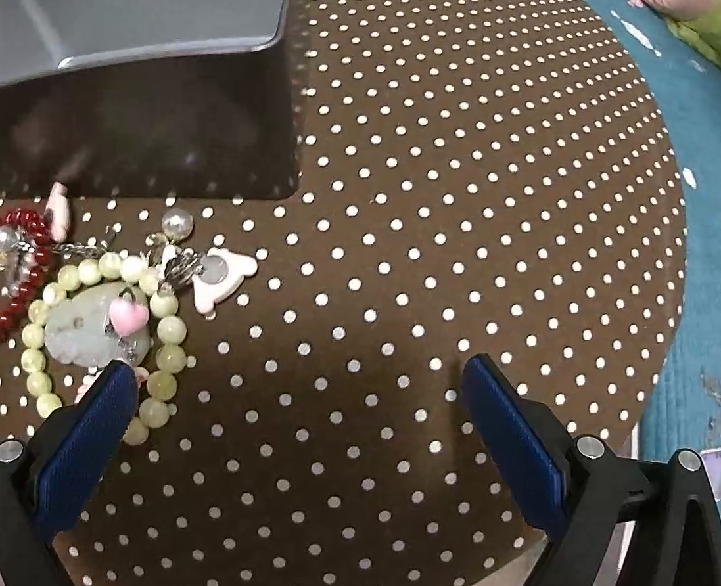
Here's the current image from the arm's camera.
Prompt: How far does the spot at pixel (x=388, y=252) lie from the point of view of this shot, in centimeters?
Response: 14.1 centimeters or so.

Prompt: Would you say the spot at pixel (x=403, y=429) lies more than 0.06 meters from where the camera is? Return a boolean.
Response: True

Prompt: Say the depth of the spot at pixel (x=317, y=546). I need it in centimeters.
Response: It's 11.0 centimeters away.

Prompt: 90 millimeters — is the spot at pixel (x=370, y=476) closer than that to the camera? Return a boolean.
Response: False

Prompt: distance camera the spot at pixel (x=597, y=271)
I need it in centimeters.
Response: Looks like 14.8 centimeters.

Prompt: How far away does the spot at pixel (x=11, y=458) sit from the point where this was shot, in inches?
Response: That's 2.1 inches.

